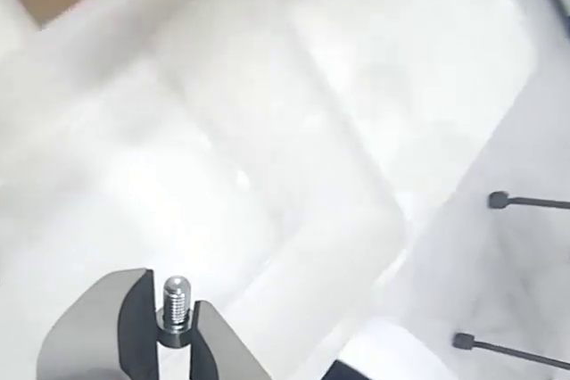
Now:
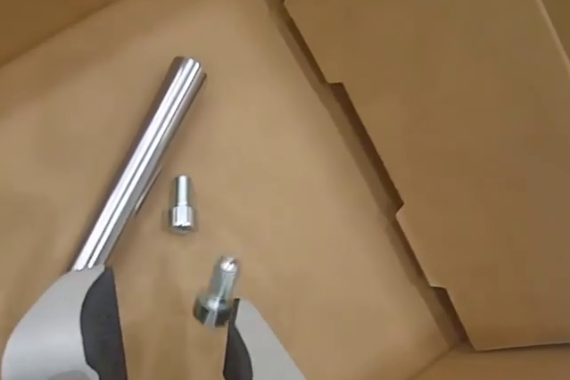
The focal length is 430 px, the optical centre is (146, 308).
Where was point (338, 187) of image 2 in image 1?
out of view
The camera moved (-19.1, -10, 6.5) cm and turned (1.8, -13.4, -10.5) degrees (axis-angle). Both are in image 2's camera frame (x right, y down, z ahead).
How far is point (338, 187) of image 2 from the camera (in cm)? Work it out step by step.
Same point in image 1: out of view, so can't triangulate
Depth ≈ 18.4 cm
